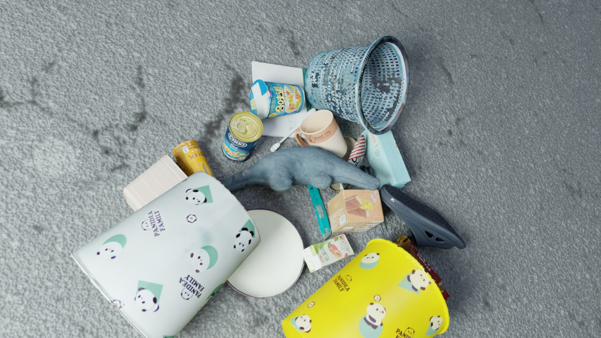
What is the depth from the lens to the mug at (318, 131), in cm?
104.3
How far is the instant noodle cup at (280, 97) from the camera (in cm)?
104.4
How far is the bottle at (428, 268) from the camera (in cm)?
102.1
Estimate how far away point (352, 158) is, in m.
1.035
